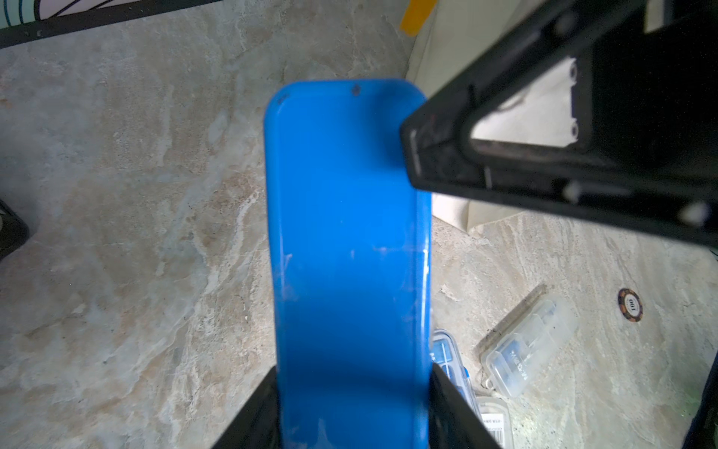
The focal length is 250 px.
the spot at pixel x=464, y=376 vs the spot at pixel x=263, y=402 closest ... the spot at pixel x=263, y=402
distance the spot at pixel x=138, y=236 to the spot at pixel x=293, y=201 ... 20.3 centimeters
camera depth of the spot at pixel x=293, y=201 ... 7.7 centimeters
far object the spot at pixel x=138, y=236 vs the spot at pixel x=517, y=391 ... the spot at pixel x=517, y=391
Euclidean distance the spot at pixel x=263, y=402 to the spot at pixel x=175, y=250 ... 18.7 centimeters
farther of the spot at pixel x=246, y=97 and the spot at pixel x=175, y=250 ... the spot at pixel x=246, y=97
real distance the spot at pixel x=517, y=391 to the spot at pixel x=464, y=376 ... 7.2 centimeters
